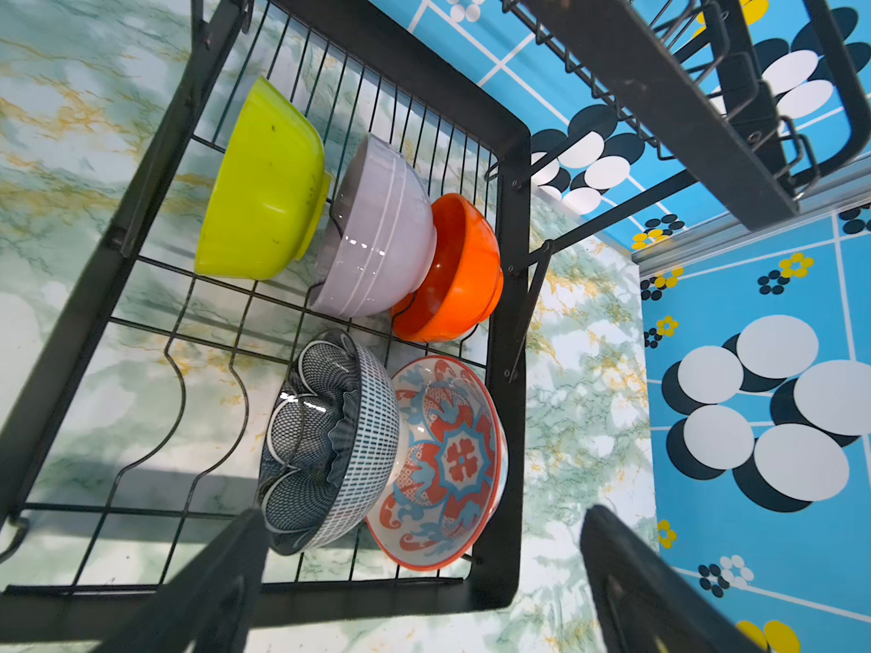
**What offset, measured in the gripper's frame, separates the fingertips from the lime-green bowl at (271, 182), in m?**
left: 0.074, up: 0.064, forward: 0.131

**What's the distance between the gripper's fingertips and the orange bowl at (453, 302), in m?**
0.161

